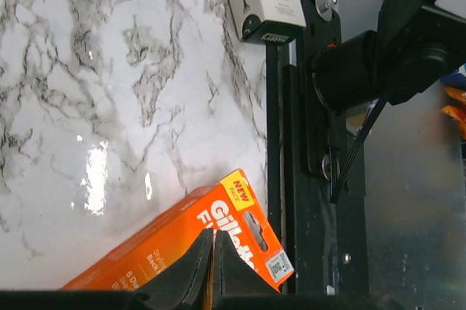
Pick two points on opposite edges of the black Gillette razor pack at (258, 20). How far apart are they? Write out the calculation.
Real size ≈ 6.2 cm
Edges: (234, 20), (304, 20)
Size in the image = 304 - 234 = 70 px
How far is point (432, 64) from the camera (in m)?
0.226
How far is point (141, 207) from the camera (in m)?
0.206
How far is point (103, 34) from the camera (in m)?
0.202
